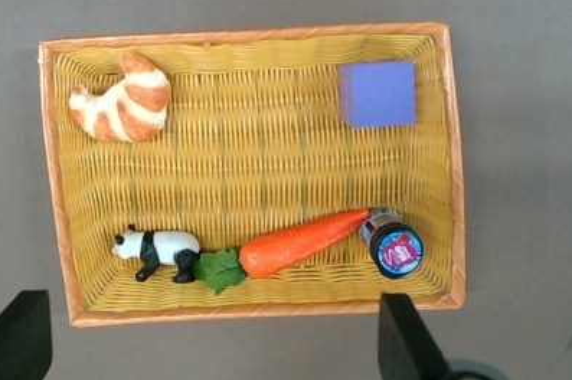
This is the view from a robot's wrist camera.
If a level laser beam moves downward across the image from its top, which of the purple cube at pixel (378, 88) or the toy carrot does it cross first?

the purple cube

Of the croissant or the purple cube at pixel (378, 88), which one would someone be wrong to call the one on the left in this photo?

the purple cube

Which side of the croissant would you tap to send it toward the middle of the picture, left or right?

left

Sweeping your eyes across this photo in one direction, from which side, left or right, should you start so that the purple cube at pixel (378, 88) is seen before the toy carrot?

right

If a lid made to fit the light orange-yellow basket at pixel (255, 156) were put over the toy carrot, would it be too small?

no

